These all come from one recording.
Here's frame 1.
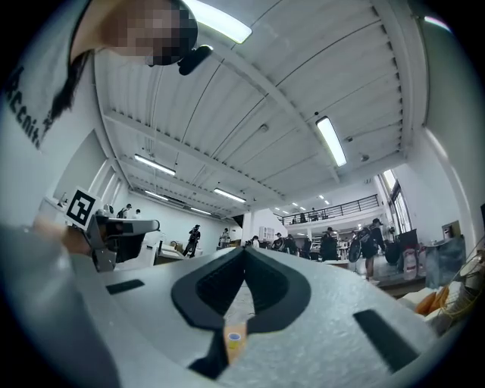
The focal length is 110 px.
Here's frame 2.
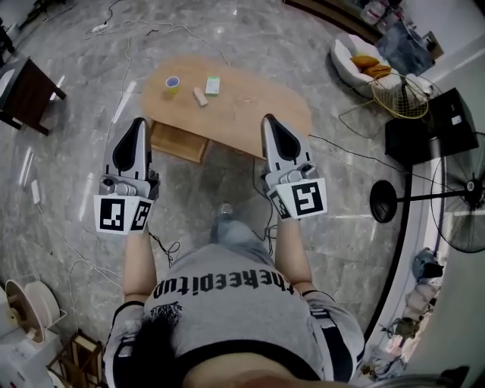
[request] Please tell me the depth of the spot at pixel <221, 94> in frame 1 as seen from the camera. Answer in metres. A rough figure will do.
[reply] 1.3 metres.
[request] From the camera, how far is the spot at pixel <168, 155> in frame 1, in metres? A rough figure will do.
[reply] 2.6 metres.
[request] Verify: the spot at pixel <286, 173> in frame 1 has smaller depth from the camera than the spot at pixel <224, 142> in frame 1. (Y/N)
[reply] N.
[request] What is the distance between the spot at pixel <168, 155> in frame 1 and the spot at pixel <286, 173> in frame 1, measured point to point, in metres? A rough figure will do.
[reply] 3.2 metres.
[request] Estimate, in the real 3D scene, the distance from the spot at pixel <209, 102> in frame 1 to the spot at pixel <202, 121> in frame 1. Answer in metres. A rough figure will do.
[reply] 0.4 metres.
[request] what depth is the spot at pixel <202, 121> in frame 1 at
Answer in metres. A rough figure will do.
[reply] 1.7 metres.
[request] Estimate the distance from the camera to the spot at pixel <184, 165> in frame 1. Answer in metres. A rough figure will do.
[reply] 3.0 metres.
